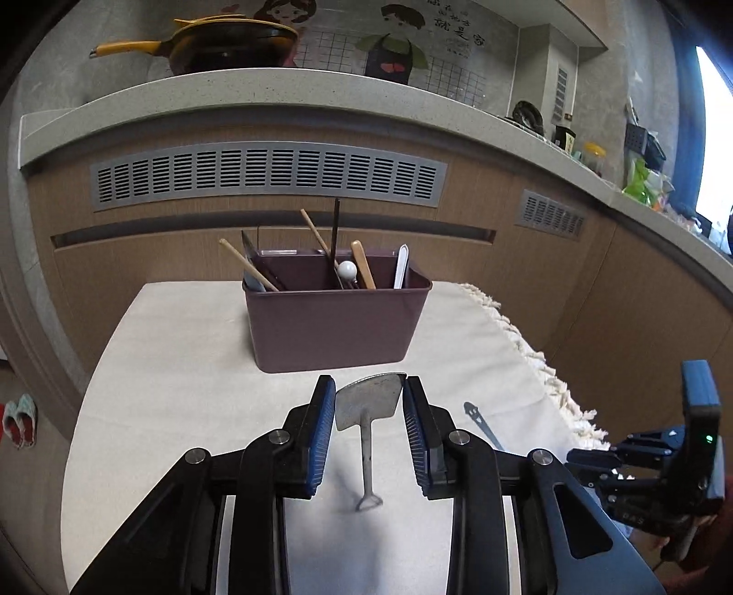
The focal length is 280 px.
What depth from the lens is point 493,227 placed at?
1.636 ft

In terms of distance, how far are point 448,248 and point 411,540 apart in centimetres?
46.1

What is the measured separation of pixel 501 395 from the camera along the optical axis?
30.6 cm

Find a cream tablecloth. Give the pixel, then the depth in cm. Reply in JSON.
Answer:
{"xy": [183, 366], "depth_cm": 26.3}

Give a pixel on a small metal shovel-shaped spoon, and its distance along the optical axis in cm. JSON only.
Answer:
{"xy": [369, 402], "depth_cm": 12.8}

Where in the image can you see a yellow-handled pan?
(229,43)

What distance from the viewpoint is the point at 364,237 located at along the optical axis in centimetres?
44.7

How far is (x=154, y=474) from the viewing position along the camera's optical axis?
0.158 m

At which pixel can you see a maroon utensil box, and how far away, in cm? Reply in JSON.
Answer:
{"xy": [336, 320], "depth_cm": 26.8}

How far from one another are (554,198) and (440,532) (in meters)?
0.647

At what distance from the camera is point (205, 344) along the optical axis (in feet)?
0.977

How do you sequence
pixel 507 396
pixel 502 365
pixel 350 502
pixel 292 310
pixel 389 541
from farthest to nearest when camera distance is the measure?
1. pixel 502 365
2. pixel 507 396
3. pixel 292 310
4. pixel 350 502
5. pixel 389 541

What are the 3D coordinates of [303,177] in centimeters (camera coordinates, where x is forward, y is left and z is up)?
(36.3, 9.0, 18.8)

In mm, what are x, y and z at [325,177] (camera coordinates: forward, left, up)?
(371, 59, 190)

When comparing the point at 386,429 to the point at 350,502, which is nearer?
the point at 350,502

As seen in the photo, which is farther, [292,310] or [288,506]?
[292,310]

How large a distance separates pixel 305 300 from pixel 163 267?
0.308m

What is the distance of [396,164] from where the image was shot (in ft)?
1.269

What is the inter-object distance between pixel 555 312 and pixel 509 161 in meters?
0.529

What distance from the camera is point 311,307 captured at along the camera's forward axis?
9.89 inches

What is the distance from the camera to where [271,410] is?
24.9 cm
